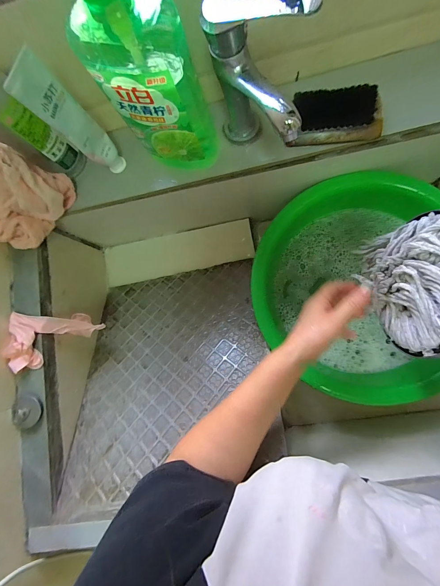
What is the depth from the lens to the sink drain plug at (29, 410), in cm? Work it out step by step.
Opposite edges: (26, 394), (26, 431)
True size across the line of sight ≈ 5.3 cm
Size in pixels = 431 - 394 = 37 px
Focal length ≈ 270 px
Depth = focal length · true size / size in pixels = 270 · 5.3 / 37 = 38.7 cm
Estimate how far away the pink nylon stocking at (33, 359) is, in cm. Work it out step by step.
Opposite edges: (8, 325), (105, 327)
True size across the line of sight ≈ 15.6 cm
Size in pixels = √((105 - 8)² + (327 - 325)²) = 97 px
Depth = focal length · true size / size in pixels = 270 · 15.6 / 97 = 43.4 cm
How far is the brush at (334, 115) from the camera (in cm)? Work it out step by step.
Opposite edges: (286, 143), (381, 135)
True size across the line of sight ≈ 13.0 cm
Size in pixels = √((381 - 286)² + (143 - 135)²) = 95 px
Depth = focal length · true size / size in pixels = 270 · 13.0 / 95 = 36.9 cm
